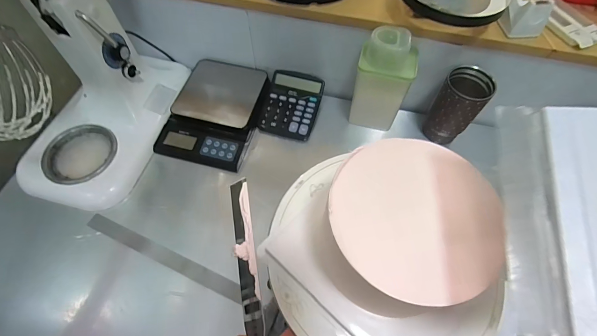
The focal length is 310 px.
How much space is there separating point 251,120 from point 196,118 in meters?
0.110

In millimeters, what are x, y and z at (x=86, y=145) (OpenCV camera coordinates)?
(-428, -46, 626)

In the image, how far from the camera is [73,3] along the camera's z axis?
47.3cm

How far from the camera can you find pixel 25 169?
1.891ft

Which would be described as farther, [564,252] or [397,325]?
[397,325]

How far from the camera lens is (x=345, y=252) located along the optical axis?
27.3 cm

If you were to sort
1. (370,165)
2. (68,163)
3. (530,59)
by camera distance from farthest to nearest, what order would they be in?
(68,163), (530,59), (370,165)

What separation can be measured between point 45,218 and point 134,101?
1.033ft

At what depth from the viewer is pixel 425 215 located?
0.950ft

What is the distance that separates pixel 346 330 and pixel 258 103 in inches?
18.74

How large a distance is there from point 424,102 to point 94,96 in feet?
2.259

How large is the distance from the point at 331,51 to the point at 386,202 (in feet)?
1.384

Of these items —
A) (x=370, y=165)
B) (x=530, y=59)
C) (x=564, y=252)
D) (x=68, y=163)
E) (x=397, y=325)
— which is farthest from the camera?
(x=68, y=163)

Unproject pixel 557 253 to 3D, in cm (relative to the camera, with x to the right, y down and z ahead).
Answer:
(16.4, 5.4, 19.6)

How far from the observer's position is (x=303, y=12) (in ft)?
1.855

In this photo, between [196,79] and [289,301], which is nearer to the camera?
[289,301]

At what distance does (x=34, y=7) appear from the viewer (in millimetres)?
476

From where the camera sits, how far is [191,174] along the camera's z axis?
2.839 ft

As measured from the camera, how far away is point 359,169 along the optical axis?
31.2 centimetres

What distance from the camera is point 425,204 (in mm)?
294

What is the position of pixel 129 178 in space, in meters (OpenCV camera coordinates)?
(-0.333, 0.020, 0.611)

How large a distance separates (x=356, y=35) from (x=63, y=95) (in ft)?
2.276

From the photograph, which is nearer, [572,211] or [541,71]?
[572,211]
